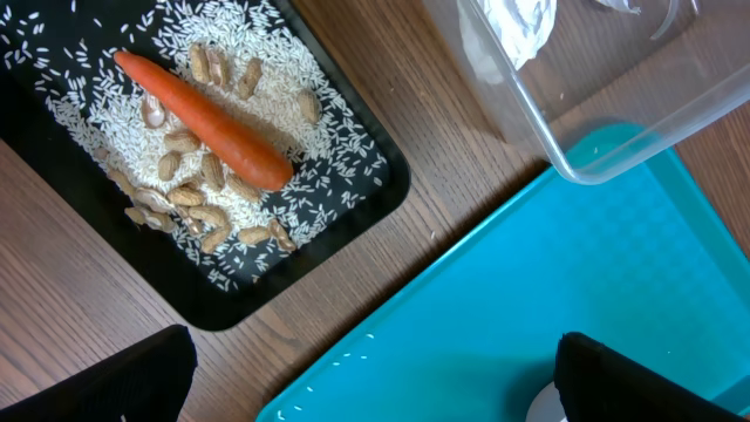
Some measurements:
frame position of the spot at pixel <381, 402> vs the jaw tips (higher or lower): lower
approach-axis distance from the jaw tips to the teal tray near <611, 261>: 19 cm
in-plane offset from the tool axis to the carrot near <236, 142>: 9 cm to the left and 0 cm up
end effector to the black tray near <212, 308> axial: 15 cm
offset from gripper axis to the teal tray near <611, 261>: 19 cm to the right and 10 cm down
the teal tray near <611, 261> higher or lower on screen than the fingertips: higher
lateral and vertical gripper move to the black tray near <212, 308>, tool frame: 12 cm to the left and 12 cm down
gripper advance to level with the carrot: 17 cm
